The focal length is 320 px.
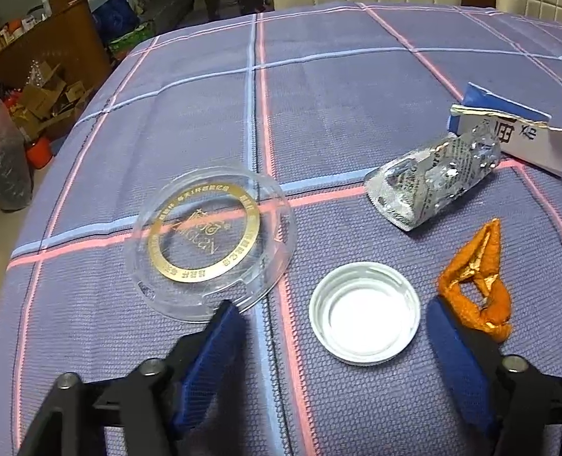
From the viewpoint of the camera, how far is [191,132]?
218 millimetres

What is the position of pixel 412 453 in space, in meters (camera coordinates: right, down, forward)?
(0.042, 0.081, 0.085)

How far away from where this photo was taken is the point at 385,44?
0.895 feet

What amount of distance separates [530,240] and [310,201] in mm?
115

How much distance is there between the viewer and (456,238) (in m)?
0.133

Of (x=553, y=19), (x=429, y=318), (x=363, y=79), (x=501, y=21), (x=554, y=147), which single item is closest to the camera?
(x=429, y=318)

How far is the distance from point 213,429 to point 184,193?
0.126m

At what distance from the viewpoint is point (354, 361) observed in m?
0.104

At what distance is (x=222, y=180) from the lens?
18.1 centimetres

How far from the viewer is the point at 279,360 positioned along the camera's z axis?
0.117m

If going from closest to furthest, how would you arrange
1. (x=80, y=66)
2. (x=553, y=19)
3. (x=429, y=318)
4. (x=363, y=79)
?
(x=429, y=318) → (x=363, y=79) → (x=553, y=19) → (x=80, y=66)

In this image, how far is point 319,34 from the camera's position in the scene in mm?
305

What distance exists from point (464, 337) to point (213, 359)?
0.076m

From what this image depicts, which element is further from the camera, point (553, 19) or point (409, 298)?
point (553, 19)

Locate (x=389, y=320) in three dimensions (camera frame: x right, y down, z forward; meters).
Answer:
(0.040, 0.035, 0.112)

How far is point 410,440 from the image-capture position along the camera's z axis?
89 mm

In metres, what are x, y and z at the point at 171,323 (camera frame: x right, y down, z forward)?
(-0.050, 0.042, 0.133)

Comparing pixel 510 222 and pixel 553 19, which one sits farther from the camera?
pixel 553 19

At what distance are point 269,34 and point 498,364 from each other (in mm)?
375

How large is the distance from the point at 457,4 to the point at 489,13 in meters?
0.181

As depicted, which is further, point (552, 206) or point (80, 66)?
point (80, 66)

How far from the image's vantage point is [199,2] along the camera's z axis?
3446 millimetres

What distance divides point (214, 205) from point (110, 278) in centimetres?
7.0
